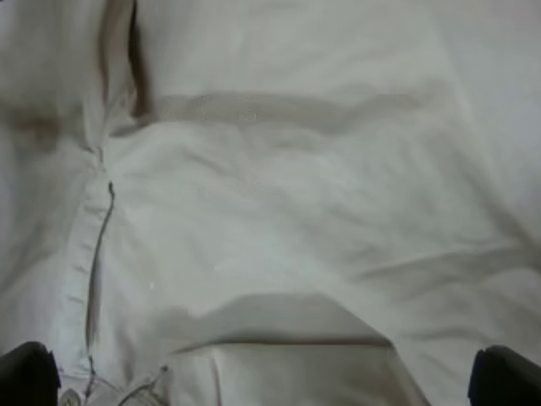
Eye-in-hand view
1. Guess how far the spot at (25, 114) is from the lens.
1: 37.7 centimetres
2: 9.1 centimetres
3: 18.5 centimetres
1
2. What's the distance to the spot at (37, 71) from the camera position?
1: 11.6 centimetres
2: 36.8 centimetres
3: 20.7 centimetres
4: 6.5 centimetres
2
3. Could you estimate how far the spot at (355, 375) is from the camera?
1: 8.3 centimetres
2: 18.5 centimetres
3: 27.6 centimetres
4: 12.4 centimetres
3
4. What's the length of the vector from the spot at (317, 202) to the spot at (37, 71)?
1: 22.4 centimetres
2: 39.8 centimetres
1
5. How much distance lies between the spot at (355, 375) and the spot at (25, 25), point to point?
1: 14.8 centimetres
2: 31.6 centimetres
2
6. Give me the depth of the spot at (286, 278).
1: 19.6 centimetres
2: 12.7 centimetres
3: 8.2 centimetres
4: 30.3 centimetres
4
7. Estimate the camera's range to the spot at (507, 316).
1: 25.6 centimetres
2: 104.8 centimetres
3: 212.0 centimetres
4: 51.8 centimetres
1
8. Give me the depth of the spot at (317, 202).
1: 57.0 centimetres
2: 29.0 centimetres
2
